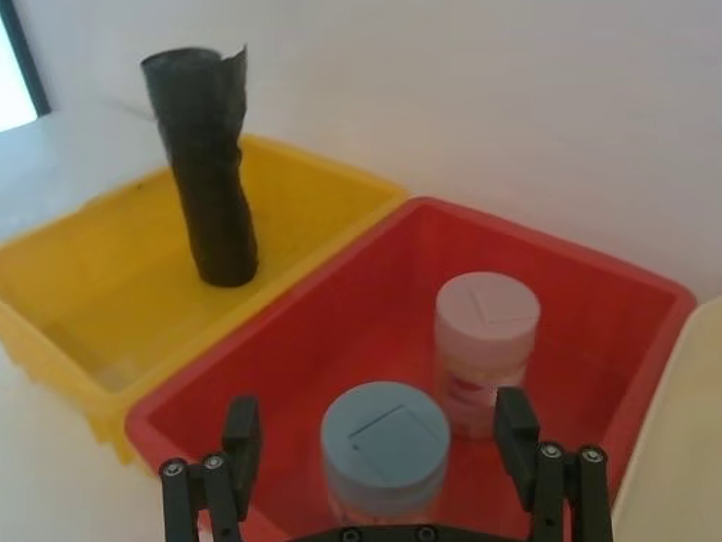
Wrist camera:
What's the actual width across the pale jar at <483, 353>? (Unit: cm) 4.6 cm
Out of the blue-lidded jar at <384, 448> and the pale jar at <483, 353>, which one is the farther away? the pale jar
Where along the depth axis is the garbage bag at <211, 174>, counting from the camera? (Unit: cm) 35.6 cm
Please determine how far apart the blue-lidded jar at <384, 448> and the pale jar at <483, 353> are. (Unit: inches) 3.1 in
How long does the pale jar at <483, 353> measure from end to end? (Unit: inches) 3.6 in
